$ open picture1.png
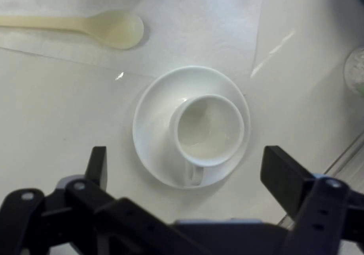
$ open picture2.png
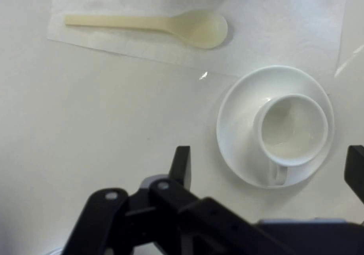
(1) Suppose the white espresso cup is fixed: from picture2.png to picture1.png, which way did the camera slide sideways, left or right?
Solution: Right
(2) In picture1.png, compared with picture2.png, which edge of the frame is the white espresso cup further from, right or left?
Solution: Right
